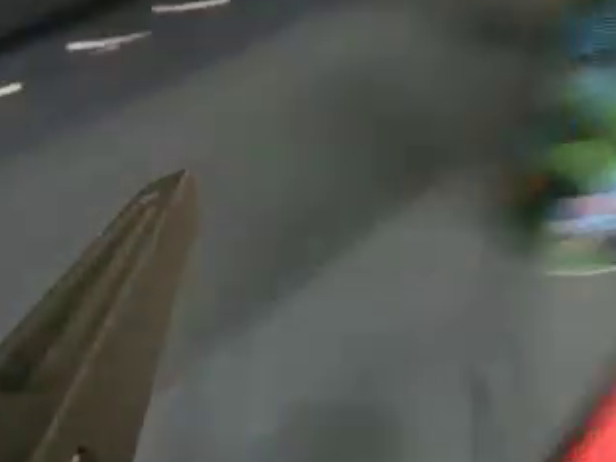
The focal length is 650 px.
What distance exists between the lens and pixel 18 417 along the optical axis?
0.080m

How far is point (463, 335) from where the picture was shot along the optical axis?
0.793 ft

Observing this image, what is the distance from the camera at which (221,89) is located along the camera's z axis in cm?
36.0

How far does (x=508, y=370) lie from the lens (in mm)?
229

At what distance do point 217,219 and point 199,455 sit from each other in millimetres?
113

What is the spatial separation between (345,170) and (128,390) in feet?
0.752

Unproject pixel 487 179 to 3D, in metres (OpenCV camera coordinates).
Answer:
(0.086, -0.024, 0.303)

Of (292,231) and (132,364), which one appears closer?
(132,364)

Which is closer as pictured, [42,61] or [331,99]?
[42,61]

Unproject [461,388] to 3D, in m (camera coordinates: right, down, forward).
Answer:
(0.055, 0.056, 0.226)

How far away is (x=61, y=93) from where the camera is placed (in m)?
0.317

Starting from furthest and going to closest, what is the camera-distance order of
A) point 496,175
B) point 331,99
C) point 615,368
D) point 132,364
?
point 331,99 → point 496,175 → point 615,368 → point 132,364

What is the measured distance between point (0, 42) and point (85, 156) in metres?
0.062

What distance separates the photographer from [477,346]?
0.779 ft

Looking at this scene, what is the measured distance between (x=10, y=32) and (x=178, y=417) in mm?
179

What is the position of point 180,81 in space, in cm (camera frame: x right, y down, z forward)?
(-6.5, -7.7, 34.9)

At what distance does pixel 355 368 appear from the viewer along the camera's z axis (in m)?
0.238

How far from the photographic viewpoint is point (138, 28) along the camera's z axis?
0.330 metres

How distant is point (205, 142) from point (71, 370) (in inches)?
10.47

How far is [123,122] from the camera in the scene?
0.337 meters

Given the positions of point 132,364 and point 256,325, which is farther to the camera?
point 256,325

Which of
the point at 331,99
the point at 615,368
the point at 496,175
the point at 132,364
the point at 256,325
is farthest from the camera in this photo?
the point at 331,99

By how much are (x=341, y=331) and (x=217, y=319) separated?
49 millimetres
